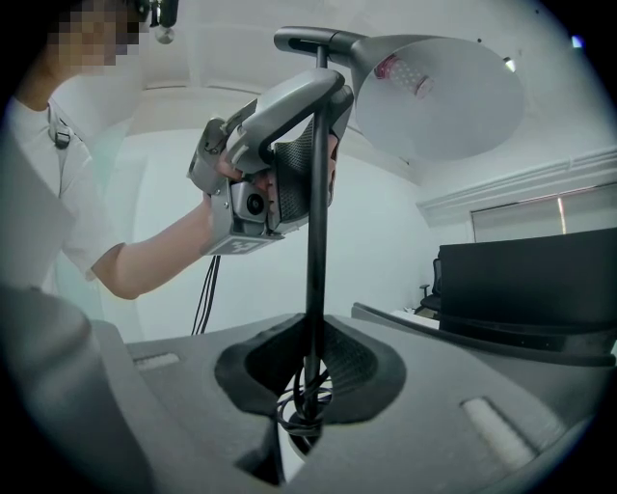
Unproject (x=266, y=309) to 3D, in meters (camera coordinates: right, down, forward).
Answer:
(-0.402, 0.583, 1.241)

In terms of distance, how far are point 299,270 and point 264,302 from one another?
436 mm

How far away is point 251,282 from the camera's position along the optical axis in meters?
1.204

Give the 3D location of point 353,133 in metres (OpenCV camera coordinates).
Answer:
(0.720, -1.891, 2.075)

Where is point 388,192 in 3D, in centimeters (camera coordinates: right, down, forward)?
(120.1, -82.1, 205.0)

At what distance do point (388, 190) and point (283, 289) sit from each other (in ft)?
6.864

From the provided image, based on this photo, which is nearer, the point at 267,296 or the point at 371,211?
the point at 267,296

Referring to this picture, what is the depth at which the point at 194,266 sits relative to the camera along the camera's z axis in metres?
1.021

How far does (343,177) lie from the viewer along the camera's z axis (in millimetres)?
1707

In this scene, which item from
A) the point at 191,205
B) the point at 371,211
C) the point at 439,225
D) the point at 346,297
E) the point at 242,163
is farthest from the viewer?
the point at 439,225

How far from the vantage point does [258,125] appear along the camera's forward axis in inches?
3.70

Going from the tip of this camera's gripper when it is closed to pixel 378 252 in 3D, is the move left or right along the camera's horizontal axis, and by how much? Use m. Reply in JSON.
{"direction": "right", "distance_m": 0.900}

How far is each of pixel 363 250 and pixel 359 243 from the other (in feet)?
0.366

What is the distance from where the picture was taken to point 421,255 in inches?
91.56

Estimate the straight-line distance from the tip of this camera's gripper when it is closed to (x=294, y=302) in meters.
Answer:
1.342

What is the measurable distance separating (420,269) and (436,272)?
0.412 m

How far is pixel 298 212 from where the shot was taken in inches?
5.52

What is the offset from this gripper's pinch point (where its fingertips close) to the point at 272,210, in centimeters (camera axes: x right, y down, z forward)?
(-3.2, -8.8, 3.8)

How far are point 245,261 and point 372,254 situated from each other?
1.476m

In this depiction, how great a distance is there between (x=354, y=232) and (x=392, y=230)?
0.777 metres

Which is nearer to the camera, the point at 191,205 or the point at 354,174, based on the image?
the point at 191,205

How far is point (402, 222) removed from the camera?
212.9cm

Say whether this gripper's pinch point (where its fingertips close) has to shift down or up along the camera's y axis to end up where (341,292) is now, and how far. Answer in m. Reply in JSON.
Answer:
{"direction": "down", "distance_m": 0.474}

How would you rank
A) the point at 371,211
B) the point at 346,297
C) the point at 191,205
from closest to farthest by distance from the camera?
the point at 191,205, the point at 346,297, the point at 371,211

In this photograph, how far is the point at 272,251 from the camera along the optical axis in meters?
1.295

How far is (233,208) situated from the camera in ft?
0.385

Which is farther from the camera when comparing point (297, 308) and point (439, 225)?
point (439, 225)
